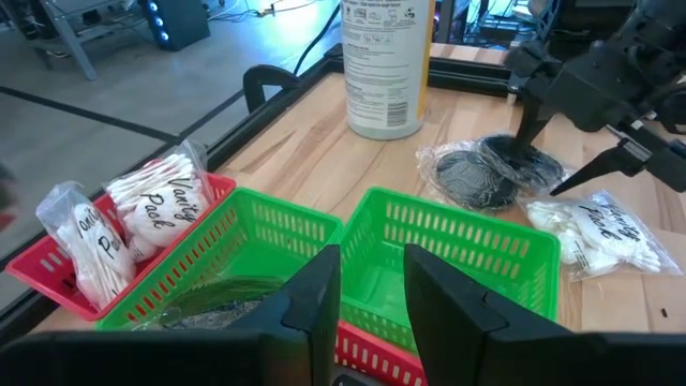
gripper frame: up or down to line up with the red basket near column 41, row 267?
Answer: Down
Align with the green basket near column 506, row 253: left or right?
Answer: Right
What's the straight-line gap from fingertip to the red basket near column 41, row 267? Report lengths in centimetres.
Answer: 31.5 cm
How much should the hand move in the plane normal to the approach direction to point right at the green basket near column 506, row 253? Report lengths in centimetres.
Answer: 11.9 cm right / 8.3 cm down
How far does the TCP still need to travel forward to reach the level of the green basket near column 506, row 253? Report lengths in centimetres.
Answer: 15.0 cm
